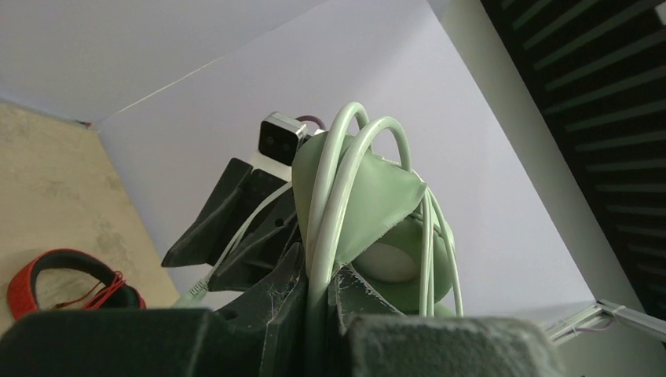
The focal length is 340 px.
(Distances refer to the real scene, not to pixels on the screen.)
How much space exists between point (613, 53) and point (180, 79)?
2026 millimetres

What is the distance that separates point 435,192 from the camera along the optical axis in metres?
0.860

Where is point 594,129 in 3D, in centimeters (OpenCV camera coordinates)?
(157.9, -37.9, 204.9)

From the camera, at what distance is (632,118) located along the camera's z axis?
179.1 cm

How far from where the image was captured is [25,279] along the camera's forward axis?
1.466 feet

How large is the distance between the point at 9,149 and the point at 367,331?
78.4 cm

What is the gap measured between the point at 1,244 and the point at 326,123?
65.0 centimetres

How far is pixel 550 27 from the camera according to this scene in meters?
1.974

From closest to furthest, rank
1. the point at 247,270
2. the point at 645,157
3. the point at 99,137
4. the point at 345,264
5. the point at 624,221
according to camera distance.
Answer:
the point at 345,264 → the point at 247,270 → the point at 99,137 → the point at 645,157 → the point at 624,221

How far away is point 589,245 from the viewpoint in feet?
7.618

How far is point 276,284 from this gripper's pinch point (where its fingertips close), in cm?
5.4

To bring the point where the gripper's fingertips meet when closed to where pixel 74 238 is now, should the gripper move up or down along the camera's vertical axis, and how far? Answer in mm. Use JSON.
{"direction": "down", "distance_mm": 59}

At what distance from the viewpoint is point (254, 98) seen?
87.8 centimetres

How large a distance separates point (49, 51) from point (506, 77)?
8.311 feet

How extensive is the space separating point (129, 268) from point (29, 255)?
0.214m

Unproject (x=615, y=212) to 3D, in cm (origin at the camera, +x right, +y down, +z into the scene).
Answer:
(183.1, 13.7, 220.2)

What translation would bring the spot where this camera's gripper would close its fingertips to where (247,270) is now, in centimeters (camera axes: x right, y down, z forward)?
(-6.5, 3.8, 12.2)

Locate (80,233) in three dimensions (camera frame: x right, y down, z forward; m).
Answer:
(-0.481, 0.078, 0.622)

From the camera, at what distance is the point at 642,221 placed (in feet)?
6.739

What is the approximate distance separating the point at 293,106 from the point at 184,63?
284 mm

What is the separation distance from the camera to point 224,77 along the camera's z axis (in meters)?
0.883

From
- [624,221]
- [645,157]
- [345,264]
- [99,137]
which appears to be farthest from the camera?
[624,221]

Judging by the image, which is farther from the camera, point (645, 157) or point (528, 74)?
point (528, 74)

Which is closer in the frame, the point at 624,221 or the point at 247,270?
the point at 247,270

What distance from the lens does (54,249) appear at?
0.552 m

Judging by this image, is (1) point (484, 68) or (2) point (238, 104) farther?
(1) point (484, 68)

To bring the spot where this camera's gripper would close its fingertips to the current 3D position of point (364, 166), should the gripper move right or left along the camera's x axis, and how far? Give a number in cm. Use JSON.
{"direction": "right", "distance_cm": 1.8}
